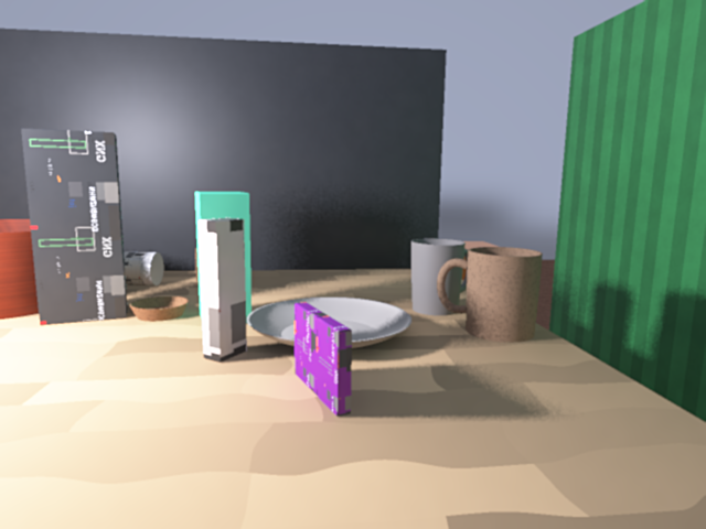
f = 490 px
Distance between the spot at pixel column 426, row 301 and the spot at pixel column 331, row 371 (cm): 30.5
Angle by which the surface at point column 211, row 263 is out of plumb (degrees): 0
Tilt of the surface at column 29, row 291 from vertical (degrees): 6
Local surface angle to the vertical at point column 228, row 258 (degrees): 0
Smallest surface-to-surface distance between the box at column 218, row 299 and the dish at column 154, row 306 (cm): 13.5
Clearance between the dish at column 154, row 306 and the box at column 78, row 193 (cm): 0.5
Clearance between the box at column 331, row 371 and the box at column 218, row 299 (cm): 7.8
